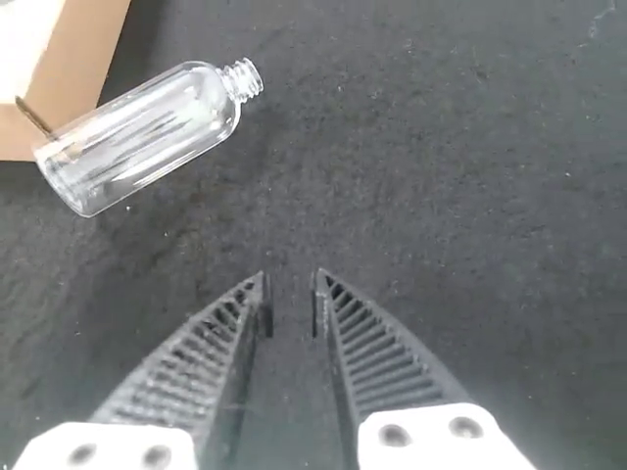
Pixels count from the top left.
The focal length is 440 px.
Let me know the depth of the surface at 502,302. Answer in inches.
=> Estimated at 7.7 in.
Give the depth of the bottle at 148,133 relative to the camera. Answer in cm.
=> Depth: 20.9 cm.
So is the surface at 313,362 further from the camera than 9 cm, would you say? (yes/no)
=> Yes
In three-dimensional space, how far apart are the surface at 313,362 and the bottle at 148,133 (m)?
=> I get 0.131 m.
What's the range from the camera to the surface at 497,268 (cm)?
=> Around 20.3 cm.
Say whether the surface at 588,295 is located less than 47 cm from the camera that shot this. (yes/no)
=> Yes
